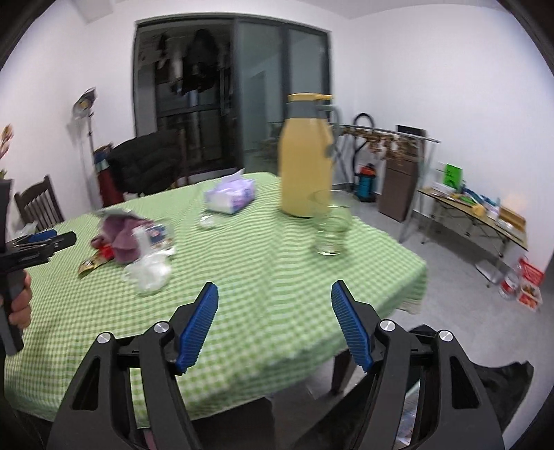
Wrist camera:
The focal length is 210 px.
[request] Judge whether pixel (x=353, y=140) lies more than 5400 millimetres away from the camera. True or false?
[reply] False.
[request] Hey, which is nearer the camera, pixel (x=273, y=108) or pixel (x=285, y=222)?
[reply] Pixel (x=285, y=222).
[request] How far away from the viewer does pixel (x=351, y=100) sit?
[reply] 2386 millimetres.
